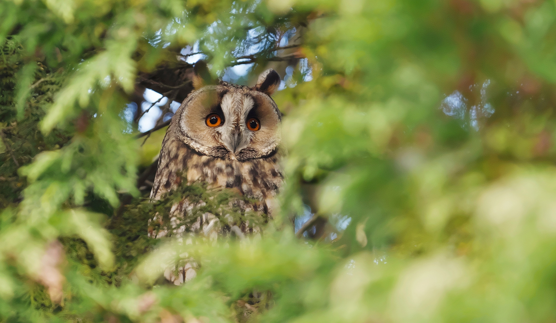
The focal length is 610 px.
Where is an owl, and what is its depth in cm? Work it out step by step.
Location: (221, 157)
Edge pixels: (177, 283), (267, 71)
Span in the image = √((267 - 177)² + (283 - 71)²) = 230 px
Physical span ≈ 19.5 cm
Distance from the camera = focal length × physical span / span in the image = 610 × 19.5 / 230 = 51.7 cm
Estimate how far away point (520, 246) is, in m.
0.250
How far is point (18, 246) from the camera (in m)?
0.349
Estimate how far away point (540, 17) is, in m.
0.267
